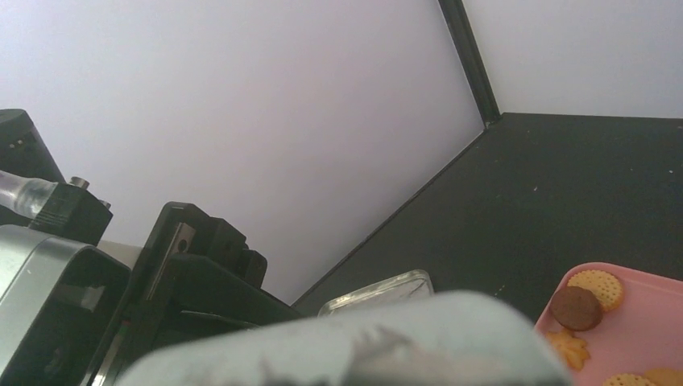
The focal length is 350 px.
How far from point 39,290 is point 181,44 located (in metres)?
0.508

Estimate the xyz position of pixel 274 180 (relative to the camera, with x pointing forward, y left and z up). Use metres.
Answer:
(0.616, 0.112, 0.024)

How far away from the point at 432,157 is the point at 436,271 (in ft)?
1.071

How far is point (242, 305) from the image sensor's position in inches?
5.54

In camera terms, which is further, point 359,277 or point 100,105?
point 359,277

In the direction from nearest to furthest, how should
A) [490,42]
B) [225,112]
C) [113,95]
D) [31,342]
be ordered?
[31,342] → [113,95] → [225,112] → [490,42]

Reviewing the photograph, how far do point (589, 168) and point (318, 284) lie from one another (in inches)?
18.41

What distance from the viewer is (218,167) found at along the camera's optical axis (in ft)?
1.862

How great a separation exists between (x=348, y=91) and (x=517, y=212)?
13.82 inches

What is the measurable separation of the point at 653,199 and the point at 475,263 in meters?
0.223

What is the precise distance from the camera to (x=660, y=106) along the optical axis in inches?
20.53

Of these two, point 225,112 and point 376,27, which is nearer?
point 225,112

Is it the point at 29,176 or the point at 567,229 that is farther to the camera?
the point at 567,229

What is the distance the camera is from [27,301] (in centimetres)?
8.3

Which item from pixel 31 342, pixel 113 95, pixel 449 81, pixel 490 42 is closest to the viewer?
pixel 31 342

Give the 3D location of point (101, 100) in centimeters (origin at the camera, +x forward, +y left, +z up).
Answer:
(47.6, 32.5, 12.9)

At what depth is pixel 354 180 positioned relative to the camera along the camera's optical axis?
68.9 cm

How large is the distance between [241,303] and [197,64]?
479mm

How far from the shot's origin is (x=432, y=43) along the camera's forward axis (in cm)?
69.6

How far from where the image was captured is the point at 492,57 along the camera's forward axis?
699 millimetres

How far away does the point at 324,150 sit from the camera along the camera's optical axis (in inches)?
25.41

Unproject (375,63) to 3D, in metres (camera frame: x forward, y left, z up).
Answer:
(0.650, -0.071, 0.245)

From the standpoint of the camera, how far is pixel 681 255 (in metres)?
0.358
